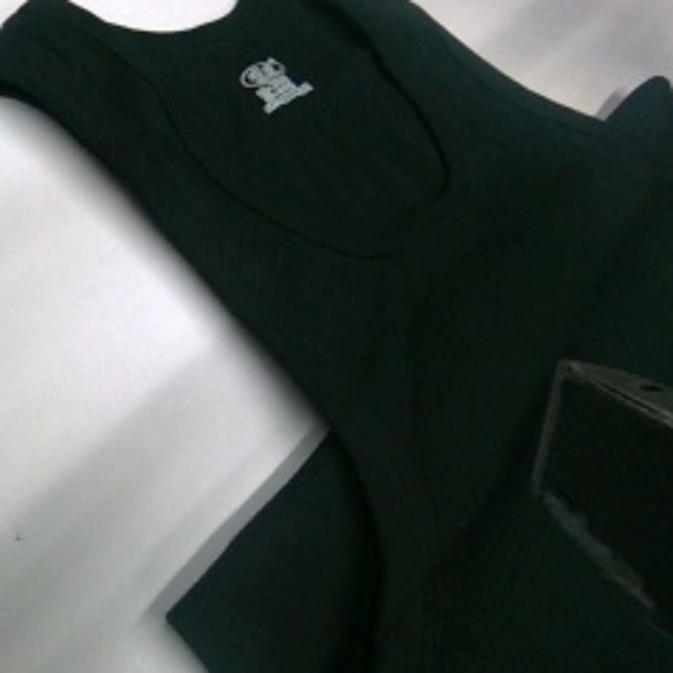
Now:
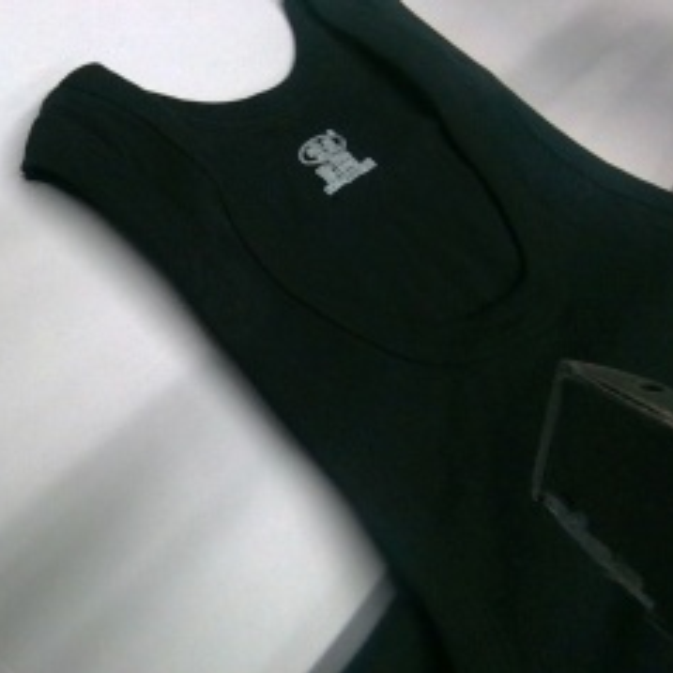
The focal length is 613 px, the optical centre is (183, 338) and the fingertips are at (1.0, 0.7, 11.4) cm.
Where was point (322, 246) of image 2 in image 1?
[260, 155]
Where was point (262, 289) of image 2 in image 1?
[204, 189]
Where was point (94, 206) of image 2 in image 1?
[51, 115]
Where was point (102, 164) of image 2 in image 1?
[58, 78]
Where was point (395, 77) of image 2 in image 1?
[333, 13]
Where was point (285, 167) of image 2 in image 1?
[228, 88]
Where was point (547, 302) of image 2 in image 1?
[467, 206]
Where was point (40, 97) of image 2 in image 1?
[1, 19]
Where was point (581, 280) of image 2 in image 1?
[500, 188]
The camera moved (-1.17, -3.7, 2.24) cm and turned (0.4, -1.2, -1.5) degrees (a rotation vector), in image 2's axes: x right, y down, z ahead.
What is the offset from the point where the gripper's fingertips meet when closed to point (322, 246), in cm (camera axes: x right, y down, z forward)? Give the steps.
Same point in image 1: (260, 155)
Lens distortion: small
With the camera's turn undone = (260, 155) rotated by (-0.4, 1.2, 1.5) degrees = (278, 161)
Parallax in y = 161 − 246 = -85 px
Pixels from centre = 161 − 338 = -177 px
Depth = (focal length × move down − pixels from centre × move ahead) ÷ parallax = (613 × (-3.7) − (-177) × 2.24) ÷ (-85) = (-2268.1 − (-396.48)) ÷ (-85) = -1871.62 ÷ (-85) = 22.0 cm
Right of the camera = (x − centre x) × depth ÷ focal length = (322 − 183) × 22.0 ÷ 613 = 5.0 cm
Down from the camera = (y − centre y) × depth ÷ focal length = (246 − 338) × 22.0 ÷ 613 = -3.3 cm
Offset = (right, down, depth) − fingertips = (5.0, -3.3, 22.0) − (1.0, 0.7, 11.4) = (4.0, -4.0, 10.6) cm
Between the fingers? no
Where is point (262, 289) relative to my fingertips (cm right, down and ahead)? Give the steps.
Same point in image 1: (204, 189)
Lens distortion: small
With the camera's turn undone = (204, 189) rotated by (-0.4, 1.2, 1.5) degrees = (221, 194)
Parallax in y = 194 − 289 = -95 px
Pixels from centre = 194 − 338 = -144 px
Depth = (focal length × move down − pixels from centre × move ahead) ÷ parallax = (613 × (-3.7) − (-144) × 2.24) ÷ (-95) = (-2268.1 − (-322.56)) ÷ (-95) = -1945.54 ÷ (-95) = 20.5 cm
Right of the camera = (x − centre x) × depth ÷ focal length = (262 − 183) × 20.5 ÷ 613 = 2.6 cm
Down from the camera = (y − centre y) × depth ÷ focal length = (289 − 338) × 20.5 ÷ 613 = -1.6 cm
Offset = (right, down, depth) − fingertips = (2.6, -1.6, 20.5) − (1.0, 0.7, 11.4) = (1.6, -2.3, 9.1) cm
Between the fingers? no
